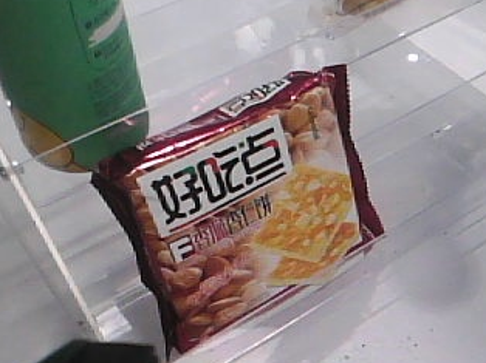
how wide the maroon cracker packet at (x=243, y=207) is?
That'd be about 13.5 cm.
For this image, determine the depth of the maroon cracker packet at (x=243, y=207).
Roughly 39.4 cm.
